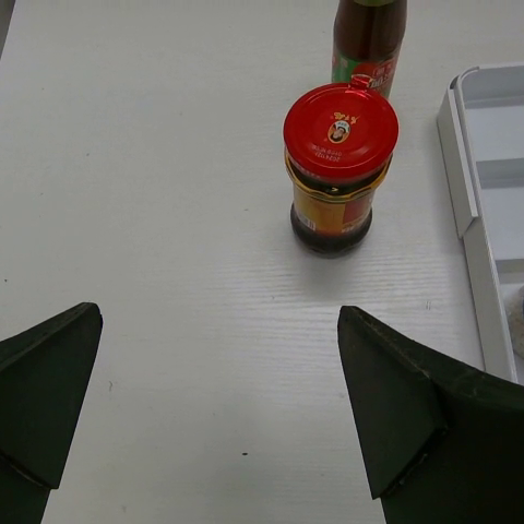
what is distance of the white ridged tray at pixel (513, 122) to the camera 36.7 centimetres, roughly.
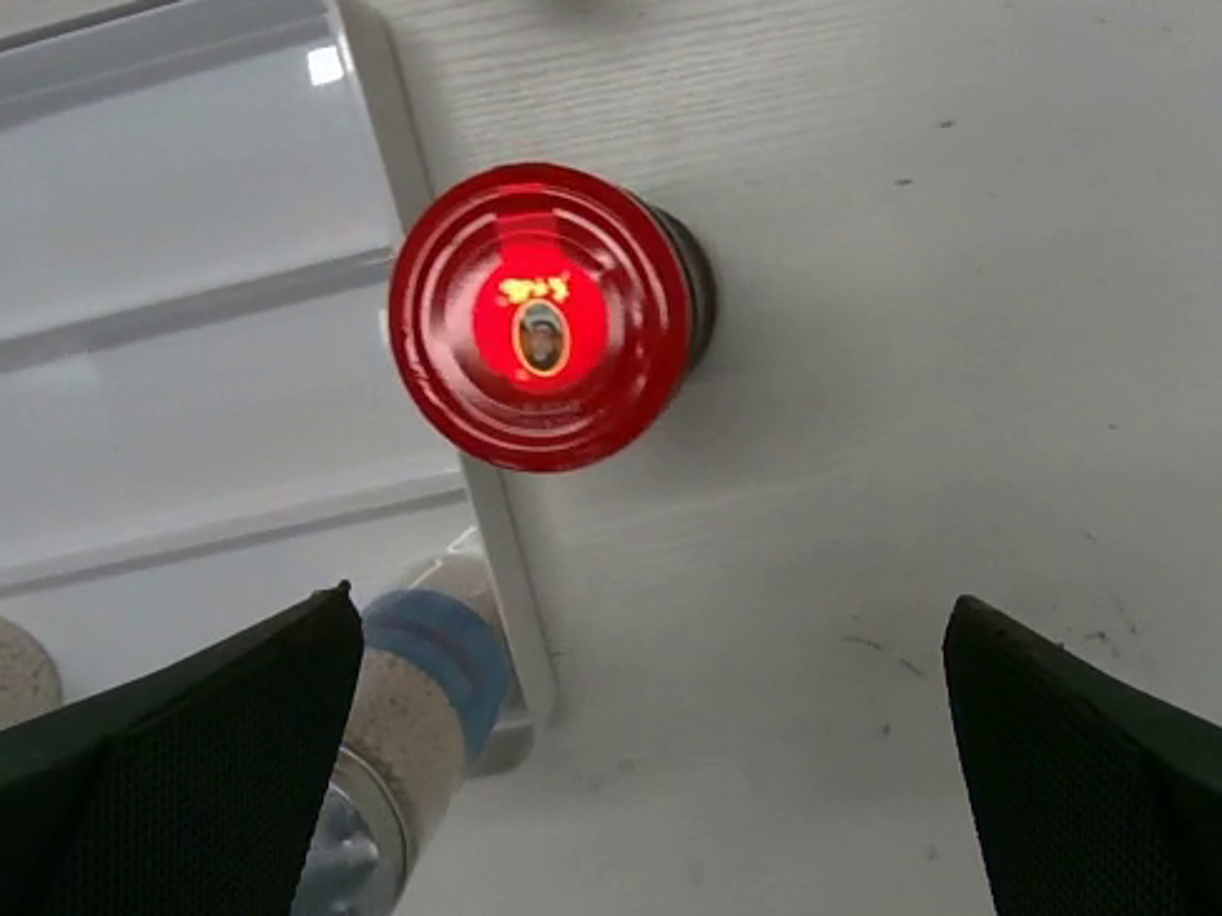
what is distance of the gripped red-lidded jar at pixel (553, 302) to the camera 20.9 centimetres, roughly.
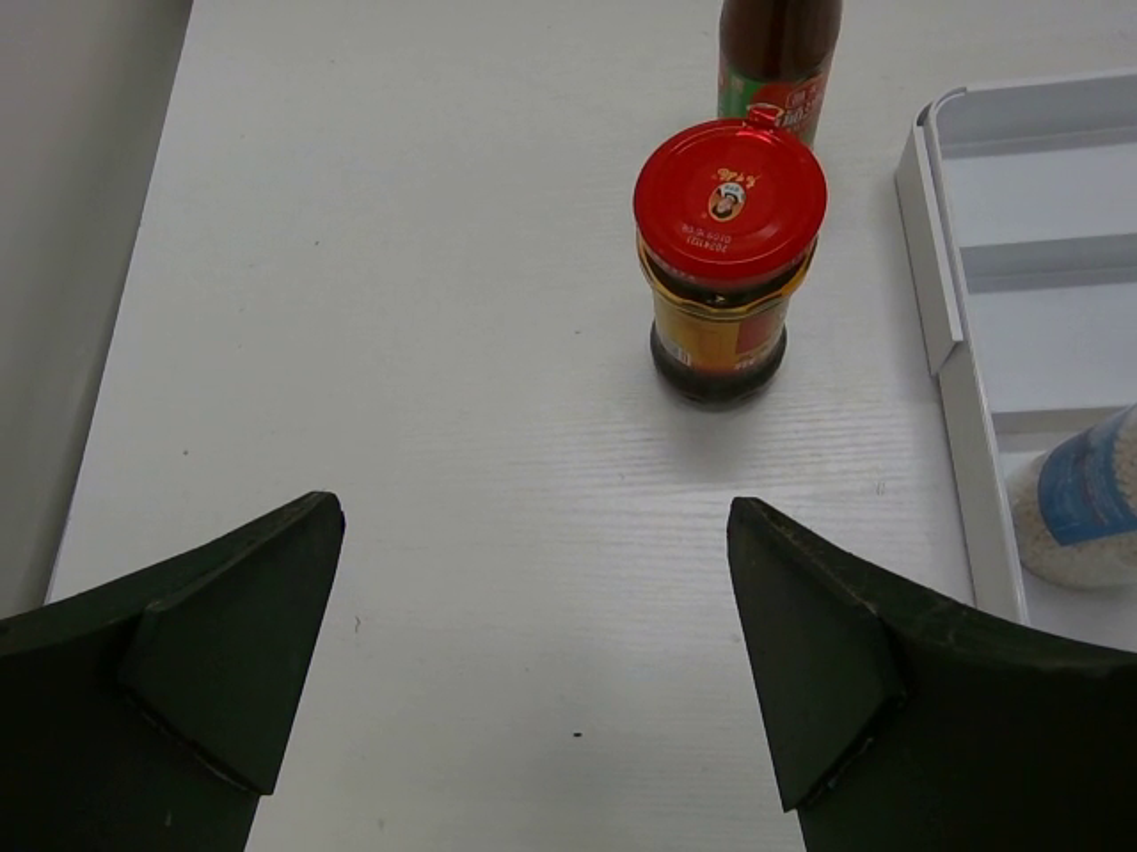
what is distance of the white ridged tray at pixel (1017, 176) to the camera 35.8 centimetres, roughly.
